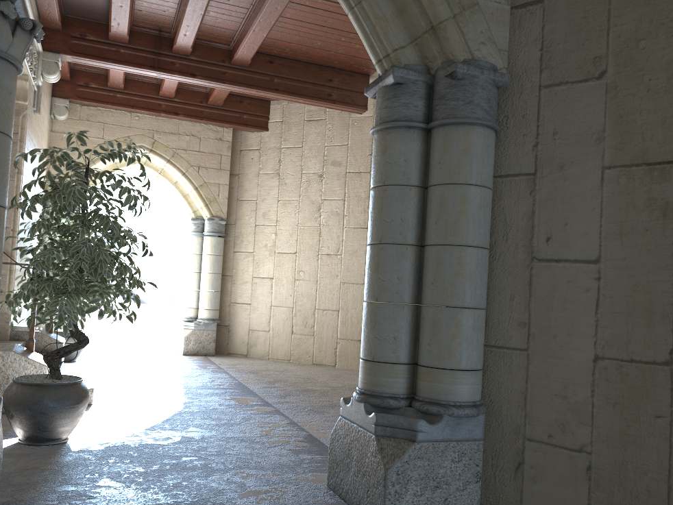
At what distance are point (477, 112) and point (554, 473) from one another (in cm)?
137

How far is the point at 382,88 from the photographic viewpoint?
2483 millimetres

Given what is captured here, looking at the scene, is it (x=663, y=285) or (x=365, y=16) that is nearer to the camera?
(x=663, y=285)

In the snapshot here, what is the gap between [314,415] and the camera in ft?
13.8

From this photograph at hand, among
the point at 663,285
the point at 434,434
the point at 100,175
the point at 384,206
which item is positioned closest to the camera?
the point at 663,285

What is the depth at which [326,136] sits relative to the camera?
7599mm

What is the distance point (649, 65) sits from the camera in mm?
2138

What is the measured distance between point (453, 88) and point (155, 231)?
25.2ft

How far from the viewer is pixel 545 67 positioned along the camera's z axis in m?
2.39

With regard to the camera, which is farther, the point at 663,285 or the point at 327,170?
the point at 327,170

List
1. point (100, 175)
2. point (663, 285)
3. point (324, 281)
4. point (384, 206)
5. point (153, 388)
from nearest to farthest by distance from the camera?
point (663, 285)
point (384, 206)
point (100, 175)
point (153, 388)
point (324, 281)

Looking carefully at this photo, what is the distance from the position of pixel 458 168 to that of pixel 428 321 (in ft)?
1.93

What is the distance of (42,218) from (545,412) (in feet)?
9.06

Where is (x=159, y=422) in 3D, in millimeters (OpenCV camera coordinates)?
(-1089, 1044, 3683)

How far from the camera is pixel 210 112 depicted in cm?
769

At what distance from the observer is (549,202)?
231cm

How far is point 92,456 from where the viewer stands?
2.87 m

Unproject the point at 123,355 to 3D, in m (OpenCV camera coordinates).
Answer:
(-2.52, 1.22, 7.13)

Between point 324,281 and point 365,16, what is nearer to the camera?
point 365,16

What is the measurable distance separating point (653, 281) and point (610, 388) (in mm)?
395

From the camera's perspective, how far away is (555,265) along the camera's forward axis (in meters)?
2.27

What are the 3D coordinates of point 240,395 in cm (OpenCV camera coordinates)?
(-77, 115, 483)

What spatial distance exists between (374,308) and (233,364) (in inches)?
191
